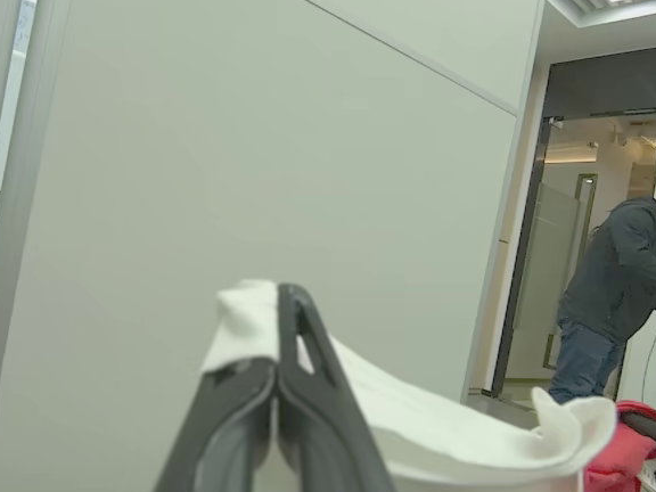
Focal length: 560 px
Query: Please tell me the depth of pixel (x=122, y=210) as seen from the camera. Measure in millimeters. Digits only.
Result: 744
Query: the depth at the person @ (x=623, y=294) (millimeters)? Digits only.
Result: 2763
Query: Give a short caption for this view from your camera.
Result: Gripper holding white cloth indoors
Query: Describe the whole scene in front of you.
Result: A dark gripper is holding up a piece of white fabric in front of a large pale panelled wall. To the right, a person in a dark top and blue jeans is leaning forward near a glass door. Something red sits at the lower right edge of the view.
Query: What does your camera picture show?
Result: It shows a gripper holding white cloth in an indoor space, with a pale wall behind it and a person bending forward on the right.
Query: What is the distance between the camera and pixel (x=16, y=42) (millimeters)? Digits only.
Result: 645
